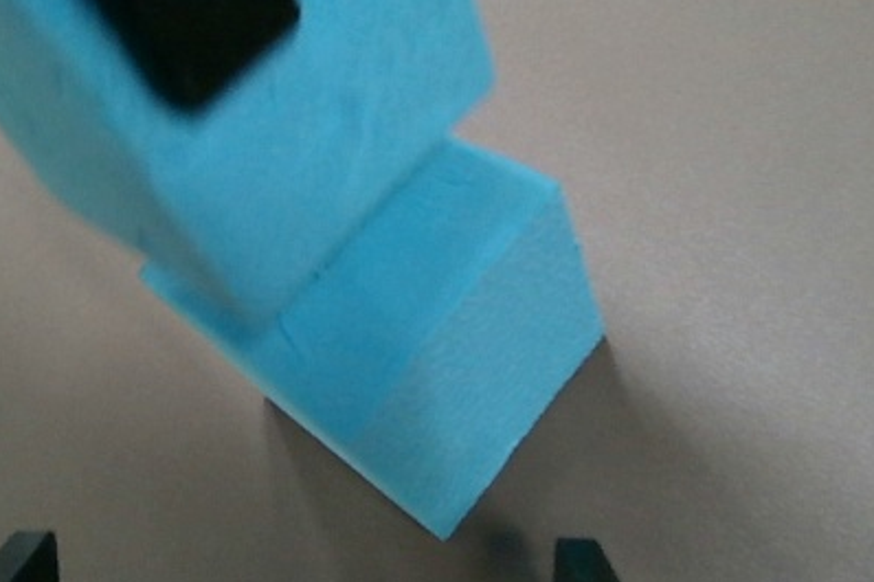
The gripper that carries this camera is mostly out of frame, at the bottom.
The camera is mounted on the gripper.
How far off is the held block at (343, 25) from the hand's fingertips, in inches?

4.0 in

